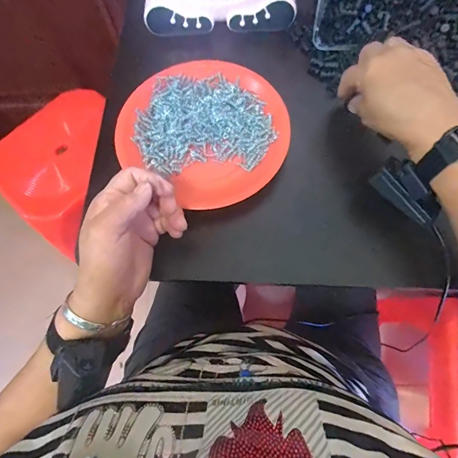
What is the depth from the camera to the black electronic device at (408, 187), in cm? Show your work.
Opposite edges: (382, 166), (437, 216)
Real span parallel to the image plane ≈ 7.1 cm
Apparent span = √((437 - 382)² + (216 - 166)²) = 74 px
Focal length ≈ 330 px
Depth = focal length × real span / apparent span = 330 × 7.1 / 74 = 31.7 cm
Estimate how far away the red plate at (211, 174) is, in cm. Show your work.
Opposite edges: (114, 134), (291, 134)
Real span parallel to the image plane ≈ 20.9 cm
Apparent span = 291 - 114 = 177 px
Depth = focal length × real span / apparent span = 330 × 20.9 / 177 = 39.0 cm
